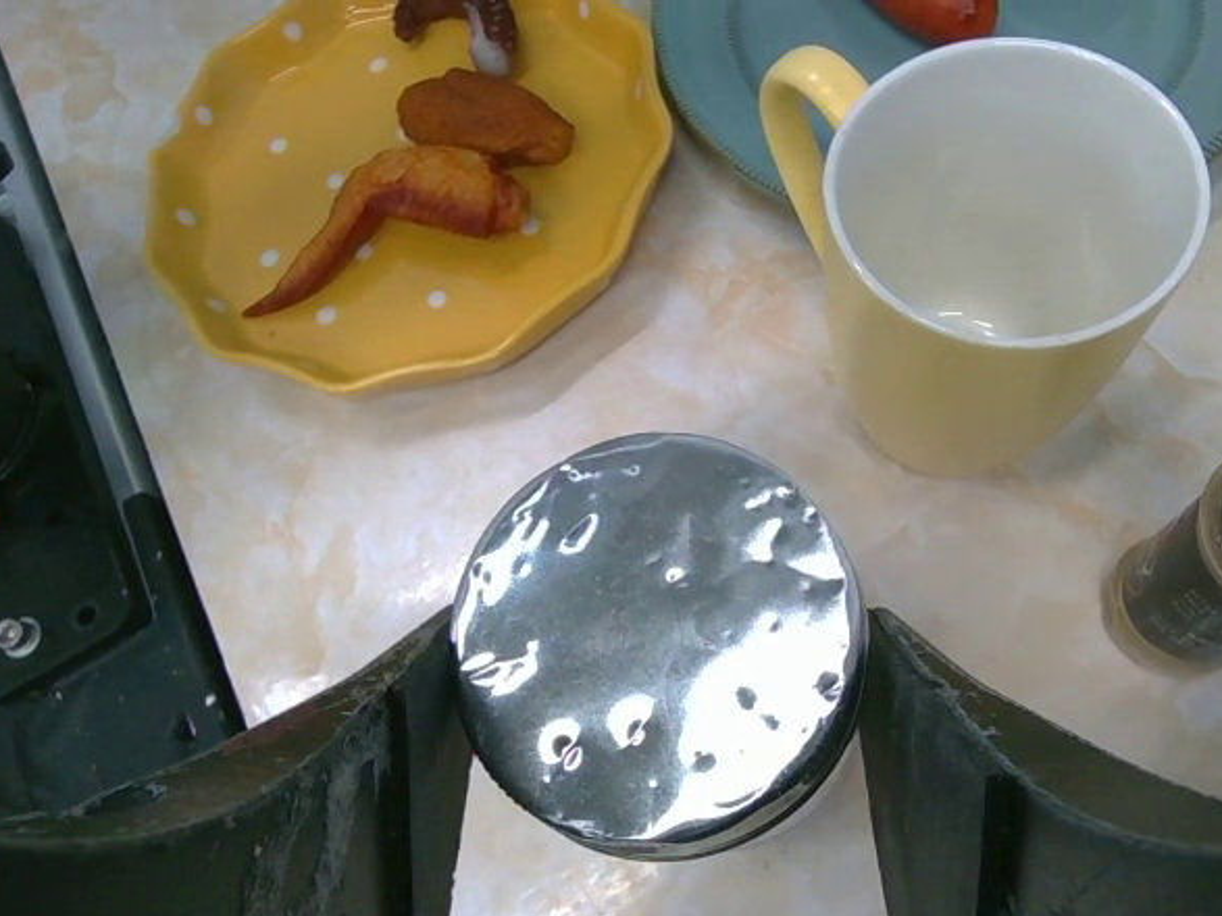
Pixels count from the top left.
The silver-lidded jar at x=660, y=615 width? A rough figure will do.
Approximately 6 cm.

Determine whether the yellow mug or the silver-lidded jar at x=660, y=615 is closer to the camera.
The silver-lidded jar is closer.

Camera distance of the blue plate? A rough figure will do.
30 cm from the camera.

